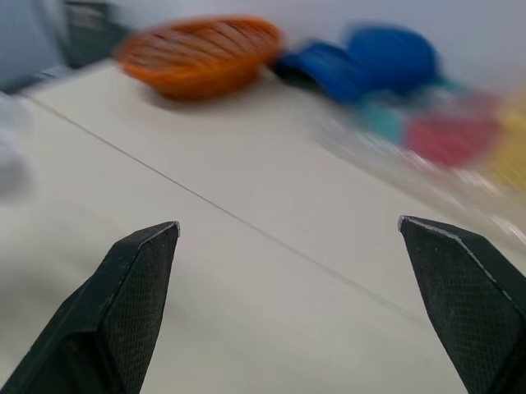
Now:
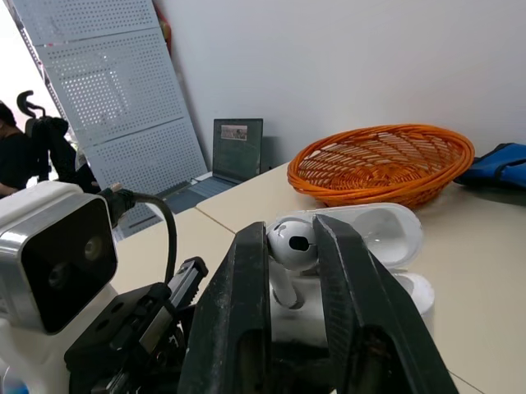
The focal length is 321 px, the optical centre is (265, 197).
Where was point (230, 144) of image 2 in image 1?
[81, 31]
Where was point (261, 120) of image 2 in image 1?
[114, 5]
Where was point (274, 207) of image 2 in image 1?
[108, 93]
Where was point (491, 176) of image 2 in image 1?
[290, 64]
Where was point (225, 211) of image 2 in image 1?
[57, 97]
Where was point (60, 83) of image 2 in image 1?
out of view
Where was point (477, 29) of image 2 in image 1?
out of view
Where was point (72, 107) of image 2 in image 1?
out of view
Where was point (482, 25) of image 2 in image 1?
out of view
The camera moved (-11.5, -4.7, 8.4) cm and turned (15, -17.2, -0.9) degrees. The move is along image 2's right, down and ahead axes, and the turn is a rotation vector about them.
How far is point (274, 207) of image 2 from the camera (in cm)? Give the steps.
Same point in image 1: (108, 93)
Lens distortion: small
Corrected for the turn = (108, 93) rotated by (-15, 17.2, 0.9) degrees = (220, 185)
Shift in x = 220 - 274 = -54 px
Pixels from centre = 220 - 265 = -45 px
Depth = (focal length · move right - pixels from centre · move ahead) / shift = (321 · (-11.5) - (-45) · 8.4) / (-54) = (-3691.5 - (-378)) / (-54) = -3313.5 / (-54) = 61.4 cm
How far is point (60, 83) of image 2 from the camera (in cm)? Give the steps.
Same point in image 1: out of view, so can't triangulate
Estimated depth ≈ 125.5 cm
